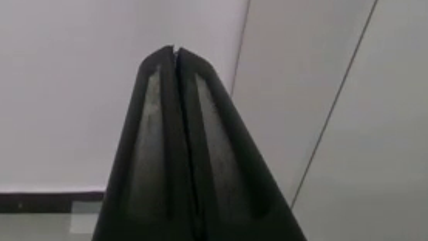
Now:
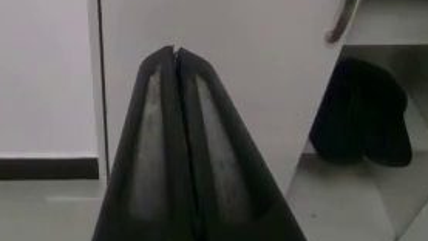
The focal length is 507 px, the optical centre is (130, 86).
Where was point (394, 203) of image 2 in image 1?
out of view
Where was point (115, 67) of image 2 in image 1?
[340, 127]
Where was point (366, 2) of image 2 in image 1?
out of view
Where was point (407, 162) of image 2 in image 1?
out of view
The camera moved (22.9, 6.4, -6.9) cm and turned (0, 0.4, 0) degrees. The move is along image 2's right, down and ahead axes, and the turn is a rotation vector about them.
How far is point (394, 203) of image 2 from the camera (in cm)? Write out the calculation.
Match in image 1: out of view, so can't triangulate
Depth ≈ 97.6 cm
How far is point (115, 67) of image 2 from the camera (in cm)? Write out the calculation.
Match in image 1: (340, 127)
Lens distortion: small
Corrected for the turn = (340, 127) rotated by (0, -0.4, 0) degrees = (336, 127)
Parallax in x = 336 - 115 = 221 px
Pixels from centre = 336 - 130 = 206 px
Depth = (focal length * move right - pixels from centre * move ahead) / parallax = (507 * 22.9 - 206 * (-6.9)) / 221 = (11610.3 - (-1421.4)) / 221 = 13031.7 / 221 = 59.0 cm
